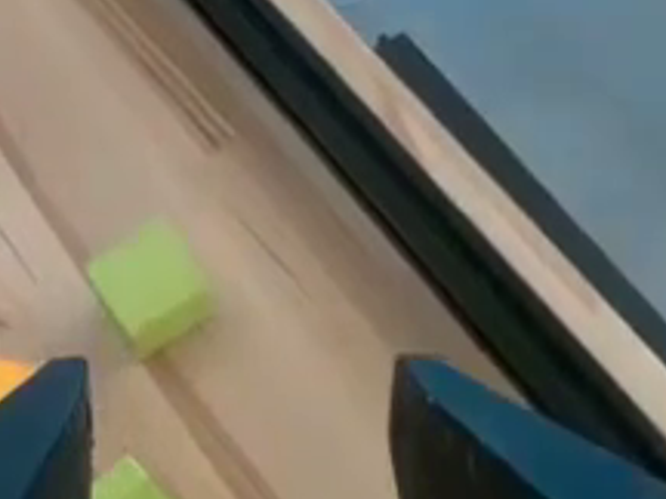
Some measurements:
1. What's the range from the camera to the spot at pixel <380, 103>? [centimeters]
approx. 37.0 cm
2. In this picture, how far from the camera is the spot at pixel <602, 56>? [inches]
approx. 58.1 in
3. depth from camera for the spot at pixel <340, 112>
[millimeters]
approx. 367 mm
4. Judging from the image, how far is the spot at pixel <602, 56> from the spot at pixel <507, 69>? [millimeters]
approx. 136 mm
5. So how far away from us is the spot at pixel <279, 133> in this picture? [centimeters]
approx. 37.9 cm
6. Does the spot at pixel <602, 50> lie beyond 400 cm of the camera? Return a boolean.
false
